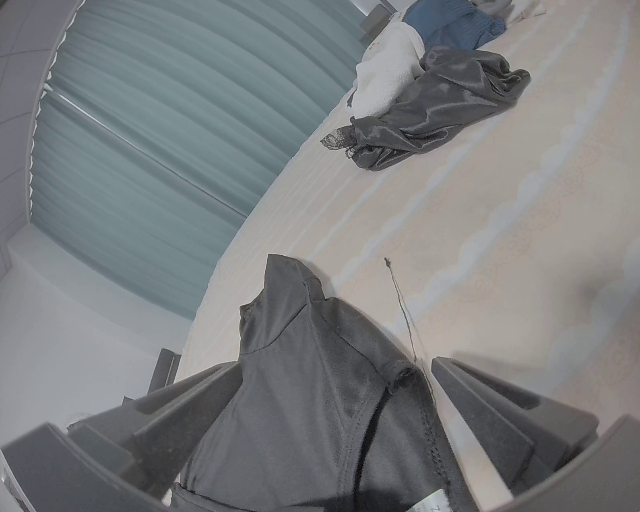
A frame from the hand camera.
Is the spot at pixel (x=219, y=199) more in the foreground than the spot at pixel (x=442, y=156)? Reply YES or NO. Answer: NO
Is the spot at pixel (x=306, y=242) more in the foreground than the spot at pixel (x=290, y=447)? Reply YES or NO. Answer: NO
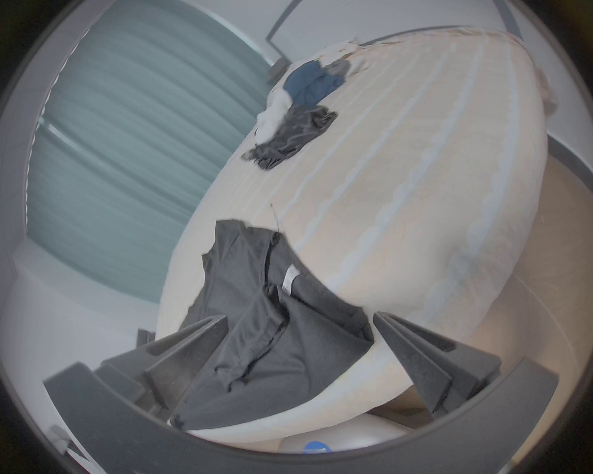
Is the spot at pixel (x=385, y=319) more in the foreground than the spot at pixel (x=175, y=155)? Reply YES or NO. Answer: YES
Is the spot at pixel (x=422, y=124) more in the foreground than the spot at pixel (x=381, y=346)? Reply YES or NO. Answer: NO
